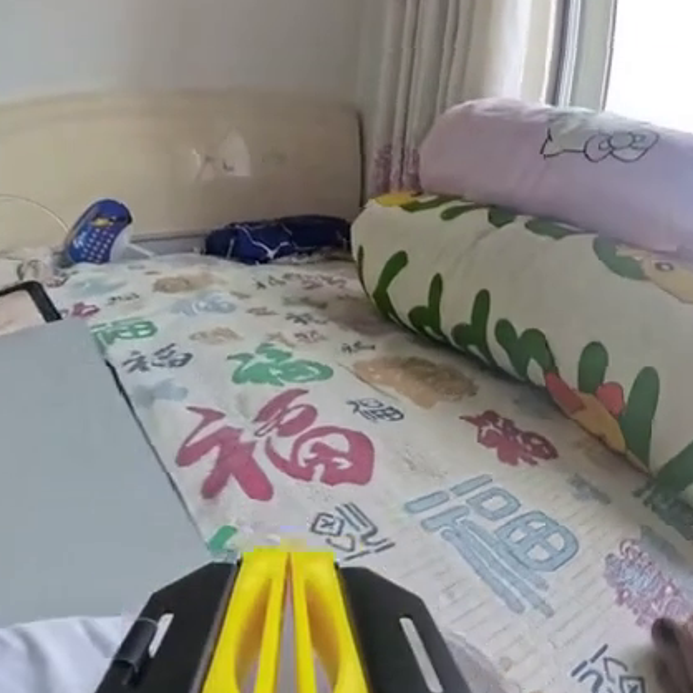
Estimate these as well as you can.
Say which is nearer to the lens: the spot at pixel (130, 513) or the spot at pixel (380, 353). The spot at pixel (130, 513)
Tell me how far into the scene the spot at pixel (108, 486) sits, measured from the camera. Roughly 0.772 m
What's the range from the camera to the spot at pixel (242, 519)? Roughly 0.733 m
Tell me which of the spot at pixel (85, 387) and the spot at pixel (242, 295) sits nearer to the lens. The spot at pixel (85, 387)
